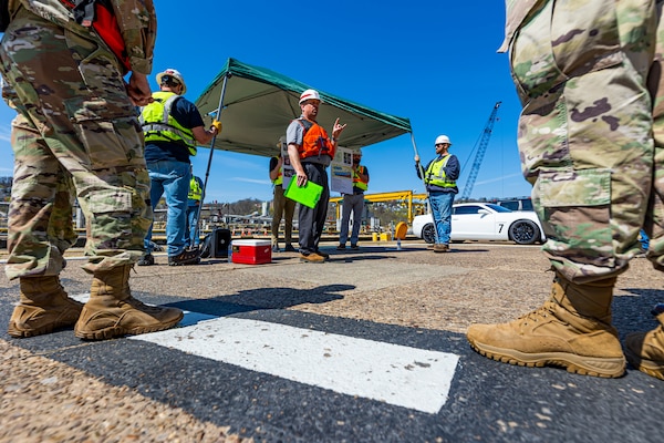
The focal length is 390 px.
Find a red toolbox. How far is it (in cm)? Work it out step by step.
Location: (251, 251)
Edges: (232, 251), (271, 251)
Span in the image = 271 − 232 = 39 px
Real span ≈ 34.2 cm
Depth = focal length × real span ÷ span in the image = 390 × 34.2 ÷ 39 = 342.0 cm
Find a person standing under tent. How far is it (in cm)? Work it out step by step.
Location: (172, 160)
Edges: (172, 69), (172, 264)
Span in the image = 264 − 69 = 195 px
Real span ≈ 160.1 cm
Depth = focal length × real span ÷ span in the image = 390 × 160.1 ÷ 195 = 320.2 cm
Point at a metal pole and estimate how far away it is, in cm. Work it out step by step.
Location: (211, 151)
Edges: (195, 235), (227, 72)
Span in the image = √((227 − 195)² + (235 − 72)²) = 166 px
Real span ≈ 169.2 cm
Depth = focal length × real span ÷ span in the image = 390 × 169.2 ÷ 166 = 397.5 cm
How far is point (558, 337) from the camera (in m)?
1.273
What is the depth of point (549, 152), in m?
1.279
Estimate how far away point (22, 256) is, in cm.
151.2
